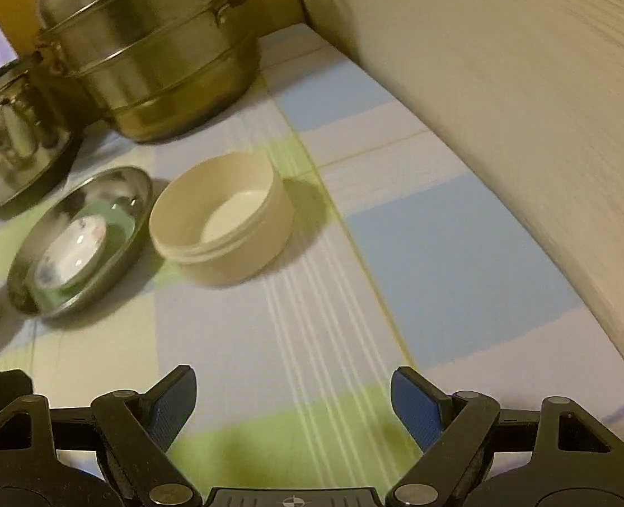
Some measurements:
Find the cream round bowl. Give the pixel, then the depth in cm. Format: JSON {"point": [221, 217], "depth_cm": 39.5}
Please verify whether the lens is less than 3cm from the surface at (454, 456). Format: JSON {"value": false}
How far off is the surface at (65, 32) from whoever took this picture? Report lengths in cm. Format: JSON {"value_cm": 40.4}
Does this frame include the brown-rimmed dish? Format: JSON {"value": false}
